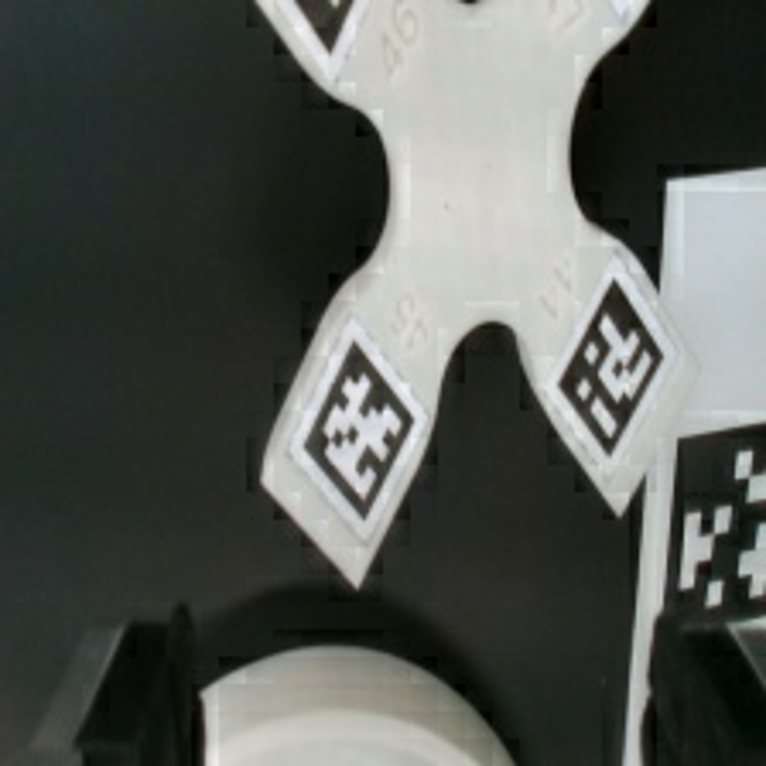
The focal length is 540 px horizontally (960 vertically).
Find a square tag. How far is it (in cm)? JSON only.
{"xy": [360, 425], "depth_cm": 13.2}
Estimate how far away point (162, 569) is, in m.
0.176
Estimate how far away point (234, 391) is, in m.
0.168
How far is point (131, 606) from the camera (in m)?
0.177
